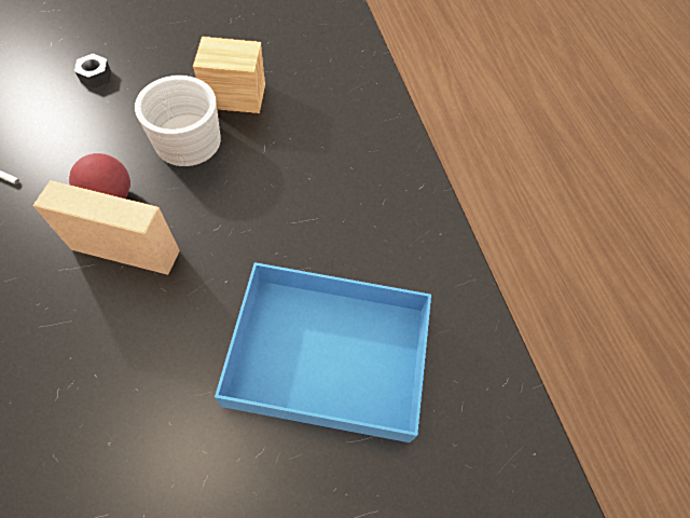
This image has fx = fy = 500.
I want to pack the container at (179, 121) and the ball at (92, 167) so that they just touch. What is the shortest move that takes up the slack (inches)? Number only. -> 1.2
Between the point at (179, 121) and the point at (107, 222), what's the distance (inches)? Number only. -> 6.0
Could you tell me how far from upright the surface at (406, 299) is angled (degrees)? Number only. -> 0
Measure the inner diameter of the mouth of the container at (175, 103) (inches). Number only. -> 2.1
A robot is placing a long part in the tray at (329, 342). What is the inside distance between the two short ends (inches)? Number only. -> 4.8
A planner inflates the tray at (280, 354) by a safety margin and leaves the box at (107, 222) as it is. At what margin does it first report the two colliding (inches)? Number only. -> 2.6
